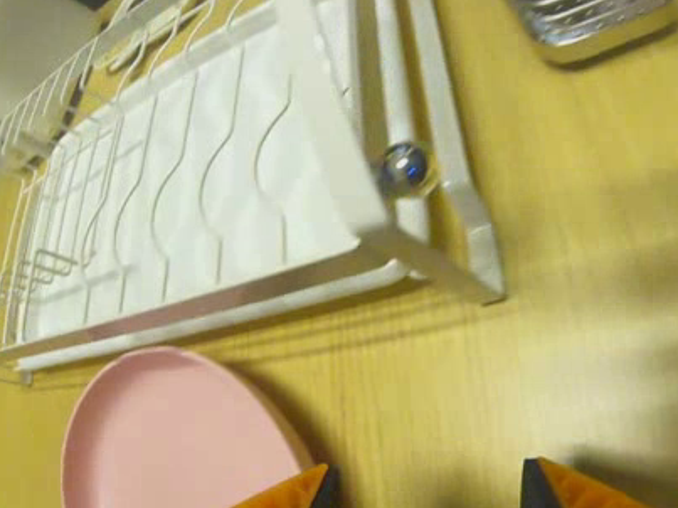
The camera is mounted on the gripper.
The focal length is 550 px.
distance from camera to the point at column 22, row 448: 38 centimetres
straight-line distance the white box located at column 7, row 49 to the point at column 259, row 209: 42 centimetres
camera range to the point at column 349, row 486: 21 centimetres
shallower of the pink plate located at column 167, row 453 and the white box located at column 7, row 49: the pink plate
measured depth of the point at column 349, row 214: 13 centimetres
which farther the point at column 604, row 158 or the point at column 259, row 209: the point at column 259, row 209
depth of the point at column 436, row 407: 19 centimetres
